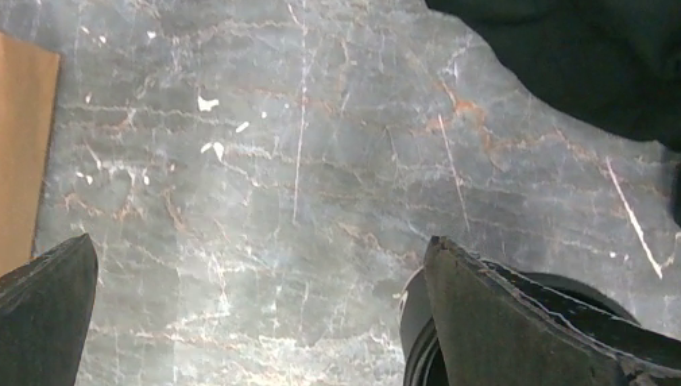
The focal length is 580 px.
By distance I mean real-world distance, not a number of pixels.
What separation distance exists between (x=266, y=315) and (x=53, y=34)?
0.190 metres

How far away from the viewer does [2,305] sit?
0.300ft

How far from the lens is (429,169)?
1.031 feet

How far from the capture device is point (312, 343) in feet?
1.049

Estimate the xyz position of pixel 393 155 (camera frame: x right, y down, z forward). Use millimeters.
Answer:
(27, -20, 312)

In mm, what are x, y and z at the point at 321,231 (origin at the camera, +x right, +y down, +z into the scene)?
(-11, 20, 314)

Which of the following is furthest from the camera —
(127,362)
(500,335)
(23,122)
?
(127,362)

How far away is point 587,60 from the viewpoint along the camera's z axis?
0.981 ft

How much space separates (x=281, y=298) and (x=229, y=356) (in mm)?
44

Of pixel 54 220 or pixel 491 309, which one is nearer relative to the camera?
pixel 491 309

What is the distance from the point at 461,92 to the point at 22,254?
250 millimetres

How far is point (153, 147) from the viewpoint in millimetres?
302

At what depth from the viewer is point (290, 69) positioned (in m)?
0.303

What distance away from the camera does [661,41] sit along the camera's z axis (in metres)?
0.260

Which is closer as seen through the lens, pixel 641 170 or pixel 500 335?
pixel 500 335

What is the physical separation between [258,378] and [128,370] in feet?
0.238

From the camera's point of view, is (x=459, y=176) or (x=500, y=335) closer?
(x=500, y=335)

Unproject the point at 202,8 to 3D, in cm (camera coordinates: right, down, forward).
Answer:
(-7.2, -9.6, 29.6)

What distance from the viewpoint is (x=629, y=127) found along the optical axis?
30.7 centimetres

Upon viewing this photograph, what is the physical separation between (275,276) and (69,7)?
181 mm

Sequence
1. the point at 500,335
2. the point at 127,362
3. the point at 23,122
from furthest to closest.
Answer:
the point at 127,362 → the point at 23,122 → the point at 500,335

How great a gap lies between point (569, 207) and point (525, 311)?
0.788 feet

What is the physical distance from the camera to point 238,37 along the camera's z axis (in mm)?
299
